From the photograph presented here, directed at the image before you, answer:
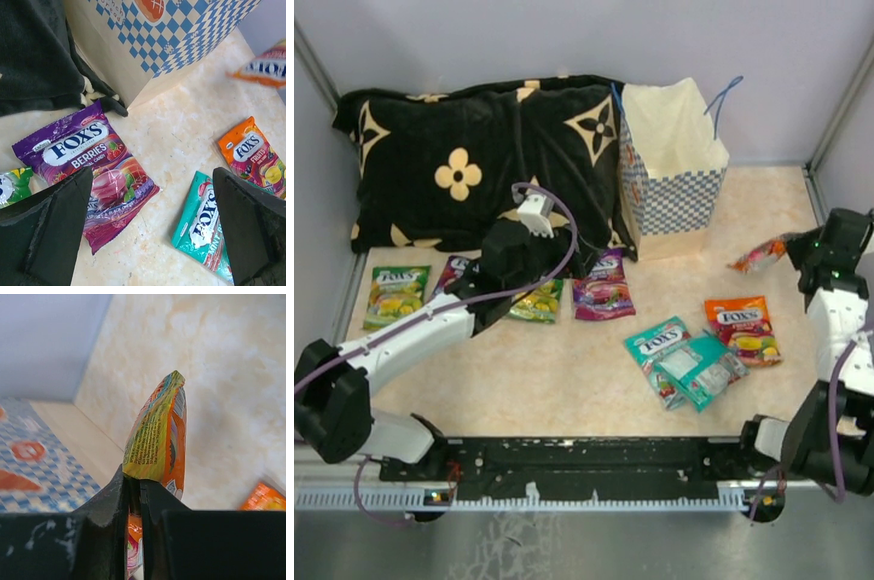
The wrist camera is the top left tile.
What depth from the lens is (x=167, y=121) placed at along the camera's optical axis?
0.422m

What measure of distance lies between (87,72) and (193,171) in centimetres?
24.0

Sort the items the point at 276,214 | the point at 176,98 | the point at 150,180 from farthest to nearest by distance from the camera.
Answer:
the point at 176,98 → the point at 150,180 → the point at 276,214

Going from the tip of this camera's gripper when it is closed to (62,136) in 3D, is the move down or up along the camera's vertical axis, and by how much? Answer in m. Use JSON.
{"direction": "up", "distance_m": 0.028}

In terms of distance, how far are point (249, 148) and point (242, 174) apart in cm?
6.5

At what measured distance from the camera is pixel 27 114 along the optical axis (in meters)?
0.328

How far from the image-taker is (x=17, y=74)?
0.880ft

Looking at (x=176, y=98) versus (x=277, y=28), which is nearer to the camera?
(x=176, y=98)

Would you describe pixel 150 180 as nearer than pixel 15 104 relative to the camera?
No

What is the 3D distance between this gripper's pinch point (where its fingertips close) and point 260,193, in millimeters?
68

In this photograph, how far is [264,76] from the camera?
36.9cm

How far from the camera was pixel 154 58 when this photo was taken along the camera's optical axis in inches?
10.98

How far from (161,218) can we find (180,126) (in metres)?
0.169

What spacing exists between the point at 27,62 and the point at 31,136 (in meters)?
0.090

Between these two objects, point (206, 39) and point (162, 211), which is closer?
point (206, 39)

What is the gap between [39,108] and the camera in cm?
32.9

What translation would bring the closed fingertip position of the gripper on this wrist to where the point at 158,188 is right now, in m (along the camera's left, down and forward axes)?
(-0.018, 0.051, 0.210)

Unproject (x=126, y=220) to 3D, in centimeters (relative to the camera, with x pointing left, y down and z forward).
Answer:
(2.3, 10.7, 32.1)

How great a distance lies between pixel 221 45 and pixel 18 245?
0.618m

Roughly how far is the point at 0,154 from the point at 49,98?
9.5cm

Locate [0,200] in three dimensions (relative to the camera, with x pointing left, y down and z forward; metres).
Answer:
(0.158, 0.064, 0.262)

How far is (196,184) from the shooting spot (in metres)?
0.393

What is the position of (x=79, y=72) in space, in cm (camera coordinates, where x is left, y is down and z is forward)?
(8.5, -9.4, 31.3)

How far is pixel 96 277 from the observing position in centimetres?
29.6

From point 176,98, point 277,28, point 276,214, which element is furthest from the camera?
point 277,28

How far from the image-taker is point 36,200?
9.3 cm

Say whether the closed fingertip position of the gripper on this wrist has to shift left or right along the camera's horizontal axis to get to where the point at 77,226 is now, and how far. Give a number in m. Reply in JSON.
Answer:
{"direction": "left", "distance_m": 0.040}
